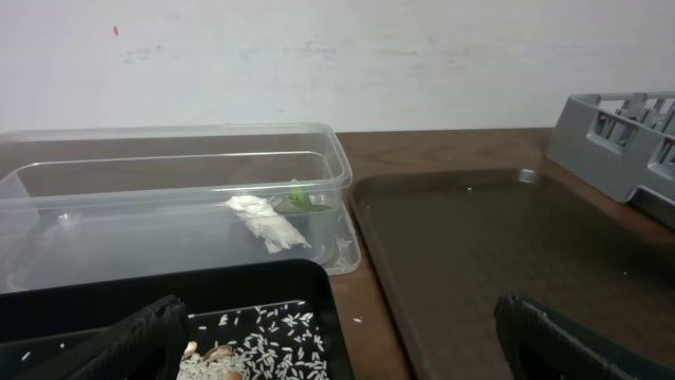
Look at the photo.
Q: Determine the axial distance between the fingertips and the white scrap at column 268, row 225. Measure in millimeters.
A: 180 millimeters along the approach axis.
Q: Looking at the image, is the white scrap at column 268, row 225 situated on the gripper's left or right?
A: Looks like left.
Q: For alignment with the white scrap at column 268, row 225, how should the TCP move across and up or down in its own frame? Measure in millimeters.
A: The gripper should go 61 millimeters to the left and 84 millimeters down.
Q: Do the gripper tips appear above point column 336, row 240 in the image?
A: No.
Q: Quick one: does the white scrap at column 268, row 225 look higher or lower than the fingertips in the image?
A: The white scrap at column 268, row 225 is higher in the image.
